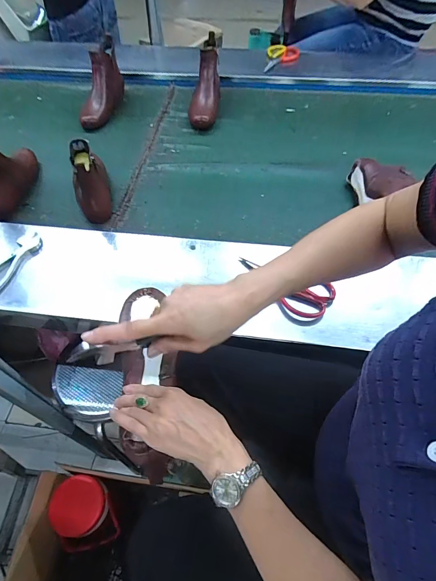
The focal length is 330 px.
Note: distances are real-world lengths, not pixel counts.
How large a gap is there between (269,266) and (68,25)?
5.504 feet

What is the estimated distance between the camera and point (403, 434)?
0.203 m

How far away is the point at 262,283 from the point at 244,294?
0.025 metres

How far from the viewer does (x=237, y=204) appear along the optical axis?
2.753 ft

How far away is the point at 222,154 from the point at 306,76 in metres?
0.485

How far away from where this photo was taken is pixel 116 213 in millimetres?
829

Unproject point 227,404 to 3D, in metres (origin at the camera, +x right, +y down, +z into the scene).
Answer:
(0.016, 0.203, 0.553)

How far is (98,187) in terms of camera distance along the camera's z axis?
2.453ft

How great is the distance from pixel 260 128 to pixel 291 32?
60.9 centimetres

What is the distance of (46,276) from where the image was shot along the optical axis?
0.687 metres

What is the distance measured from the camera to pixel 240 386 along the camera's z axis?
56.5 centimetres

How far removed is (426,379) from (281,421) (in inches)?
15.23

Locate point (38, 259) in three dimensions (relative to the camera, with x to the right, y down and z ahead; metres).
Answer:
(-0.385, -0.061, 0.707)

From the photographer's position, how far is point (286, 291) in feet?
1.159

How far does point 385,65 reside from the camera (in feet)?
4.177

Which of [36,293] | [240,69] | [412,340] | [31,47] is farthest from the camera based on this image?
[31,47]

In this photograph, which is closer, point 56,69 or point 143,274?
point 143,274

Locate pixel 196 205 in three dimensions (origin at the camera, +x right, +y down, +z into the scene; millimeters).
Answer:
(-55, -202, 841)

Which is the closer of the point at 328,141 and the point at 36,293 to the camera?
the point at 36,293

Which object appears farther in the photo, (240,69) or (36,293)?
(240,69)

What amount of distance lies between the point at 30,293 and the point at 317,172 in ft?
2.484

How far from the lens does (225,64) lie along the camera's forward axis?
1123 mm

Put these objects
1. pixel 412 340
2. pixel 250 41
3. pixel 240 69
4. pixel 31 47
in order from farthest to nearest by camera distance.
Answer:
pixel 250 41
pixel 31 47
pixel 240 69
pixel 412 340
